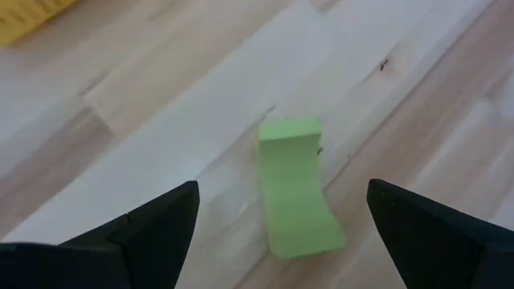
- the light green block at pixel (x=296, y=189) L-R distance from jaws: 0.008 metres right
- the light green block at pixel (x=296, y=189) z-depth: 0.128 metres
